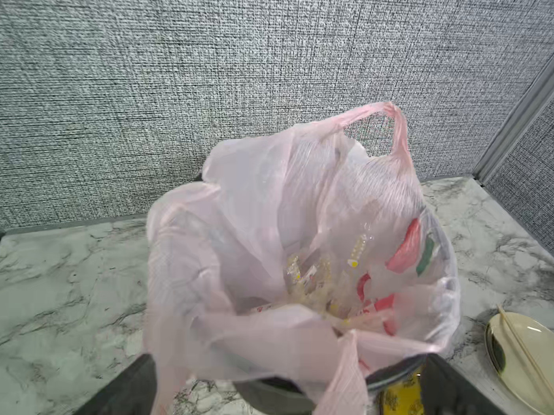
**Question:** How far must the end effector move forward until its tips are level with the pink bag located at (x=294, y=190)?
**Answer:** 8.9 in.

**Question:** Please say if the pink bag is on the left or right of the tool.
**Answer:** Right.

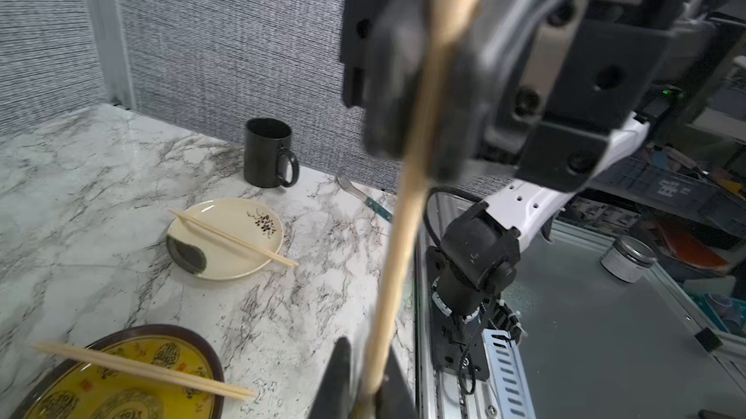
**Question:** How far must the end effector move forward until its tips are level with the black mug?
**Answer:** 15.8 in.

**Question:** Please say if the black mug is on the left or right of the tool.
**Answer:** Left.

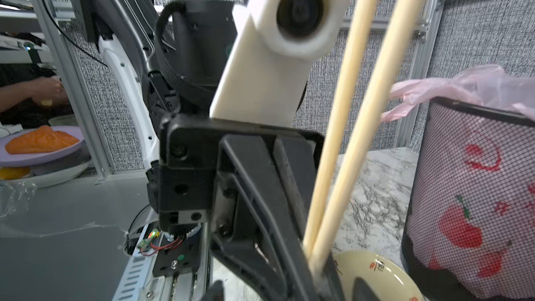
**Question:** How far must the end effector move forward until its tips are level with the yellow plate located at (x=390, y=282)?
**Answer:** 7.0 in.

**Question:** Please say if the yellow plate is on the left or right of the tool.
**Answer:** Right.

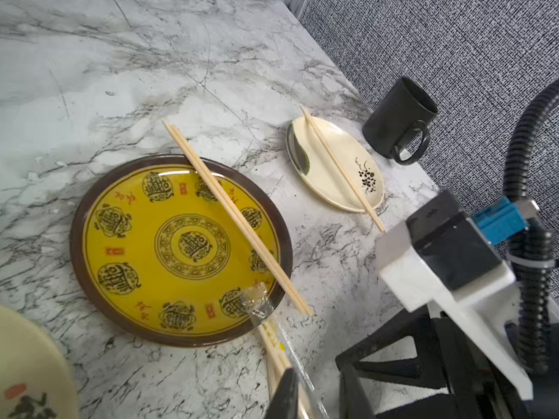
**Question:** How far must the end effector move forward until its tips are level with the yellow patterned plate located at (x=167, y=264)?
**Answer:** 4.0 in.

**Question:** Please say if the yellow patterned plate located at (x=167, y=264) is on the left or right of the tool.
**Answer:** Left.

